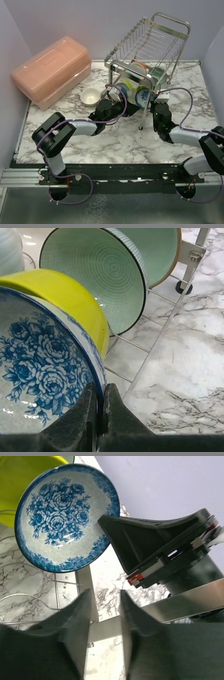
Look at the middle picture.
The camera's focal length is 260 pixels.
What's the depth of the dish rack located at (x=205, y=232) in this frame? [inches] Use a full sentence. The camera is separated from the dish rack located at (x=205, y=232) by 11.6 in.
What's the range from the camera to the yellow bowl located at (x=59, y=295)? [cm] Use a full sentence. The distance between the lens and the yellow bowl located at (x=59, y=295) is 17.4 cm.
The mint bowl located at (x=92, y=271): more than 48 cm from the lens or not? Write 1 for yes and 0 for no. 0
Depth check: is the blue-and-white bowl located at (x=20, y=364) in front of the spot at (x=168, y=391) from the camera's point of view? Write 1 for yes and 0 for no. 1
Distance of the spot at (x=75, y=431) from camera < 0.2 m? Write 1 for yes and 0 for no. 1
